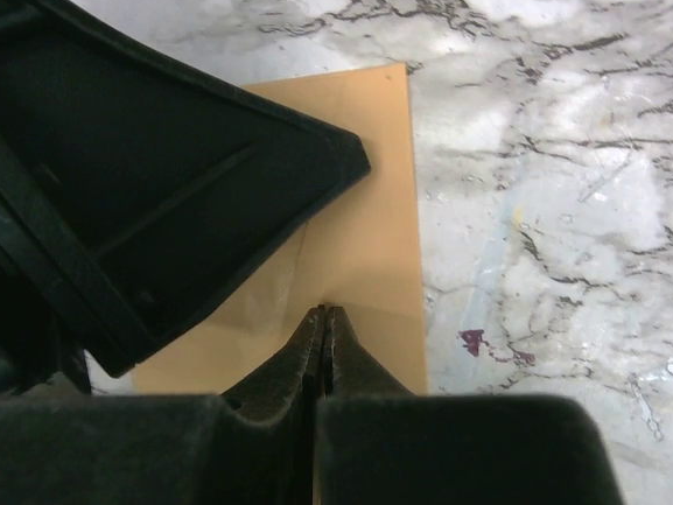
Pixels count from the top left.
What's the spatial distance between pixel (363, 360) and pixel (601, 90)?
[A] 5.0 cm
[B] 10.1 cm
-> [B] 10.1 cm
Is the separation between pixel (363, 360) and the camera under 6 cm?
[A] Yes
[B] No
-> [B] No
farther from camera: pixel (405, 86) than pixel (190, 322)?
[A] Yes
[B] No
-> [A] Yes
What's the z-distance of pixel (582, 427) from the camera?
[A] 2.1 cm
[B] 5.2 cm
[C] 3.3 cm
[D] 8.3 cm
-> [C] 3.3 cm
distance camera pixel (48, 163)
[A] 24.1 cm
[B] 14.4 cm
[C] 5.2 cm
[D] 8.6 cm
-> [D] 8.6 cm
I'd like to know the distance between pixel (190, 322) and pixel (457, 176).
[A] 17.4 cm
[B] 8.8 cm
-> [B] 8.8 cm
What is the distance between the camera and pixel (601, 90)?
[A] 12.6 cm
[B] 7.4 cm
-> [A] 12.6 cm
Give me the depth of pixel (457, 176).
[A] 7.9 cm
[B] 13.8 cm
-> [B] 13.8 cm
